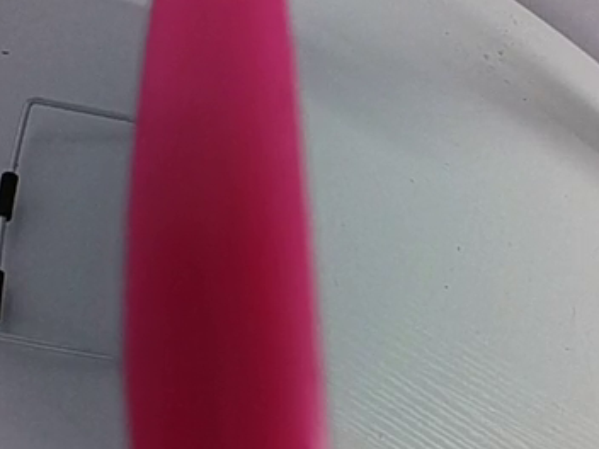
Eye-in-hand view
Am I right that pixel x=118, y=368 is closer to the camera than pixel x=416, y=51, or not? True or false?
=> true
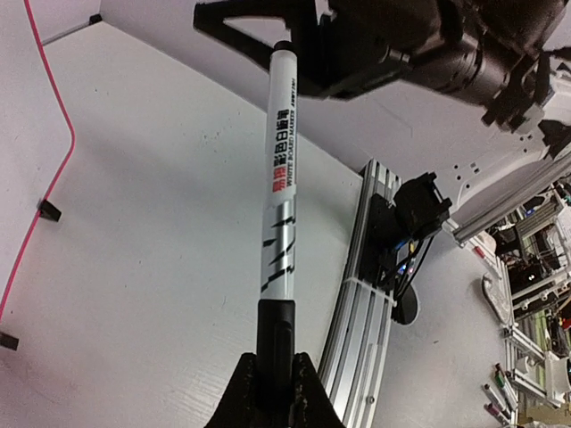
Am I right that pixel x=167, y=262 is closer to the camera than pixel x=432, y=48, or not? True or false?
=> false
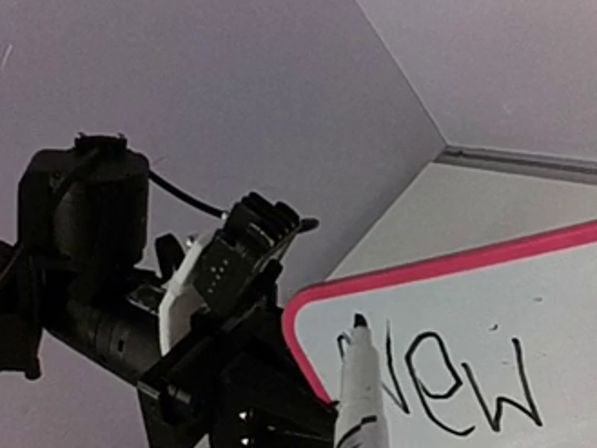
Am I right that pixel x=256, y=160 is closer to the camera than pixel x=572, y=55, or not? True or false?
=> false
